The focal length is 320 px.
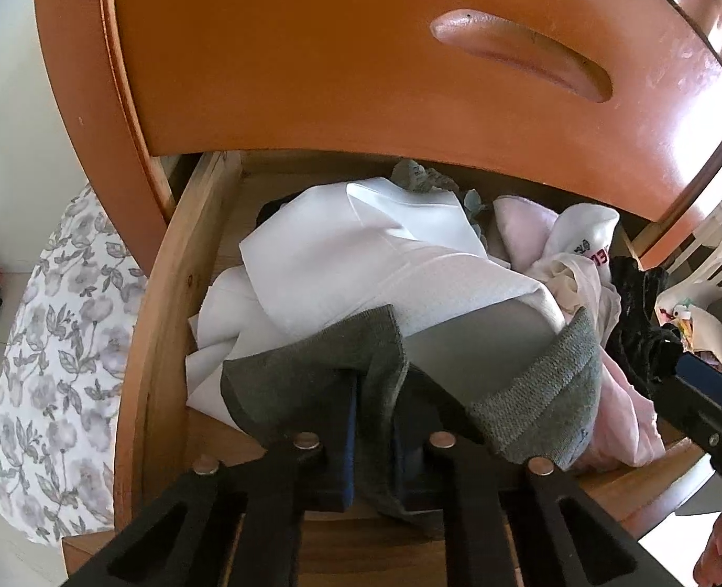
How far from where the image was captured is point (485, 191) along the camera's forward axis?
0.757 feet

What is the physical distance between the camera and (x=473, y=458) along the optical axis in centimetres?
6.8

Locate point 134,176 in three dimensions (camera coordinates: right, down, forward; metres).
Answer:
(-0.127, -0.066, 0.139)

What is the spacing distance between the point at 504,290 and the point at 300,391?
87 mm

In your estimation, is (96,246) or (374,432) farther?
(96,246)

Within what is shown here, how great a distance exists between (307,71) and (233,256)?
148 mm

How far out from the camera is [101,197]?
0.471 feet

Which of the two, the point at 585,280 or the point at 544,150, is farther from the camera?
the point at 585,280

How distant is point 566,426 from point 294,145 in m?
0.174

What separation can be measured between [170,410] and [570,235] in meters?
0.281

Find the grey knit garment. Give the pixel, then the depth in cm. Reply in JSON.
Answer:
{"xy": [316, 371], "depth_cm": 11.6}

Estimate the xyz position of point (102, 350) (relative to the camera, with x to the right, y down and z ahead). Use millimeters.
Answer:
(-352, 76, 328)

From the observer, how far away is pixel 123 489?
0.283 ft

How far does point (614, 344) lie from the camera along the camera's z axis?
161 millimetres

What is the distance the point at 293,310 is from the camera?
133 mm

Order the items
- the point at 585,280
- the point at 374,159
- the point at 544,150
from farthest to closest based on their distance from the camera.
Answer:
the point at 374,159
the point at 585,280
the point at 544,150

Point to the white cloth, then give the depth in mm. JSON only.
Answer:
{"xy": [369, 261], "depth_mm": 132}

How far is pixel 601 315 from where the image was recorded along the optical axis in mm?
168

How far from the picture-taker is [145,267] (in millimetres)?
206
